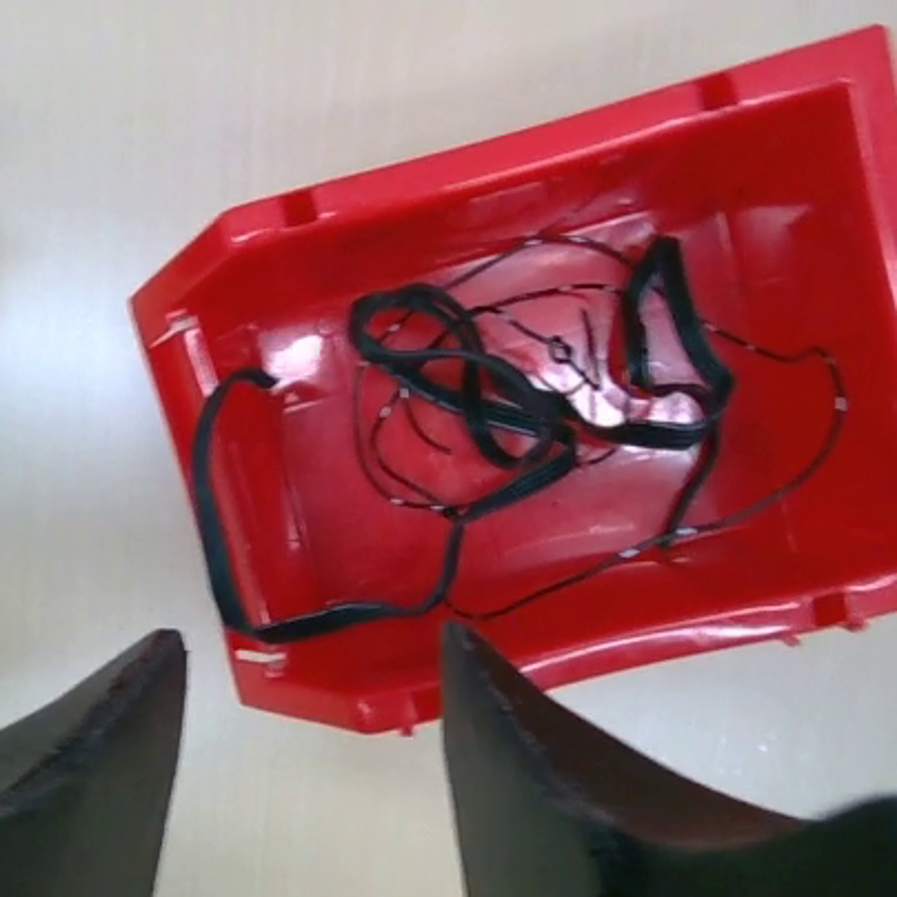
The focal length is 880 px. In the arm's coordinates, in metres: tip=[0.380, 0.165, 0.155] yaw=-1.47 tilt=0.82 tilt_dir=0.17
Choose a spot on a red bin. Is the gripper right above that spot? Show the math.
Red bin: pixel (769, 165)
Spot straight below the gripper: (360, 571)
Error right in the image ≈ 0.104 m
Error up in the image ≈ 0.102 m
Image right, in the arm's axes = (cos(yaw), sin(yaw)) = (cos(-1.47), sin(-1.47)) = (0.101, -0.995)
Image up, in the arm's axes = (-sin(yaw), cos(yaw)) = (0.995, 0.101)
Move = error right * image right + error up * image up = 0.104 * (0.101, -0.995) + 0.102 * (0.995, 0.101) = (0.112, -0.093) m
New position = tip + move = (0.380, 0.165) + (0.112, -0.093) = (0.492, 0.072) m
Distance to move = sqrt(0.112^2 + (-0.093)^2) = 0.146 m
Lined up (within 0.02 m)? 0.146 >= 0.02, so no
